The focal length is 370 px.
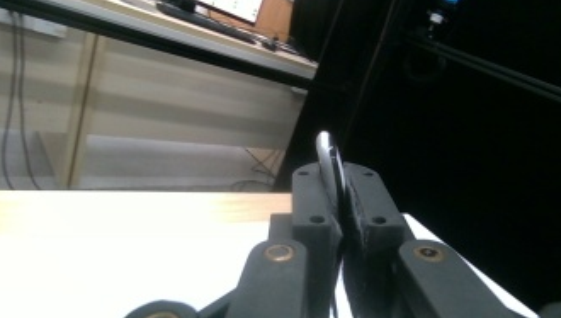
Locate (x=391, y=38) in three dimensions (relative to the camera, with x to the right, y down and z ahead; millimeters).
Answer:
(421, -455, 1389)

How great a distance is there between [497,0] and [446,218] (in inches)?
29.78

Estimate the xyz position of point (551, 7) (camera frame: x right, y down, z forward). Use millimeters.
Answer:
(820, -458, 1086)

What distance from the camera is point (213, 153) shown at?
1721mm

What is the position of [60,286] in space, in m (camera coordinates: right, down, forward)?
(-0.169, 0.098, 0.287)

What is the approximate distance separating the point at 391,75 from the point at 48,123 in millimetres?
1260

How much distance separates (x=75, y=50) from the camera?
119.8cm

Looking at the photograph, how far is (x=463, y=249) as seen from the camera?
1.231m

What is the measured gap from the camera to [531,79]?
3.602 ft

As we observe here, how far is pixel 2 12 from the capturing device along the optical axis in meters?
1.057

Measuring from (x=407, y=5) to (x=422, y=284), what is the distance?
147.8 cm

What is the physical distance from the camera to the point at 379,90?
1.535 m

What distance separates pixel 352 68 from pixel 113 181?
105.7 centimetres

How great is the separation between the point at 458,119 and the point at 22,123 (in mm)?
1447

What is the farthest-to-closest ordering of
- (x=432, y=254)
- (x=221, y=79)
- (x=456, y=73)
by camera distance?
(x=221, y=79) → (x=456, y=73) → (x=432, y=254)

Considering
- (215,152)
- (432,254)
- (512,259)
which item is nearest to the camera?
(432,254)

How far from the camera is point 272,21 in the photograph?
2102 mm

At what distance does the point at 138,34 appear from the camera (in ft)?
3.126

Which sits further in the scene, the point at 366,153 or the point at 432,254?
the point at 366,153

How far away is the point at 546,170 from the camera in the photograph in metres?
1.056

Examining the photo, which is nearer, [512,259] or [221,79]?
[512,259]

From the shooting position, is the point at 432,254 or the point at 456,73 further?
the point at 456,73

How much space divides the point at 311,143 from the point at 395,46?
495 millimetres
